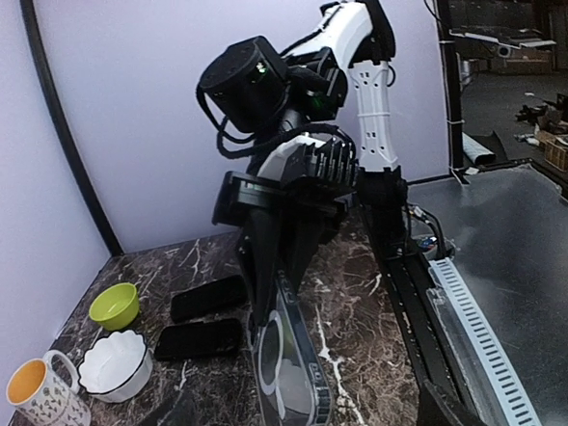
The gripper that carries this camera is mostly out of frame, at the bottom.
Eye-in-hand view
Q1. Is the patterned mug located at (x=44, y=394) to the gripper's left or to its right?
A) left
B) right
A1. A

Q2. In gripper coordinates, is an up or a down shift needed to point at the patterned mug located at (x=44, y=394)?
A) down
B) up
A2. A

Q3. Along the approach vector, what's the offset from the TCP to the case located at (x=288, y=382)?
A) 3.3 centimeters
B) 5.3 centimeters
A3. B

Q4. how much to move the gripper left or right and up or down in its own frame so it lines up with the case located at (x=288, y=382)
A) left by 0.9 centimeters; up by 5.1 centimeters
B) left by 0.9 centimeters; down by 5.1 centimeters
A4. B

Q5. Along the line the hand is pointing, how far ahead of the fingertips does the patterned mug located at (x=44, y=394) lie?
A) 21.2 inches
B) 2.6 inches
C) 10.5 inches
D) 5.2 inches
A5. D

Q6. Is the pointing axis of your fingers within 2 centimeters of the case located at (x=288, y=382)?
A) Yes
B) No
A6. B

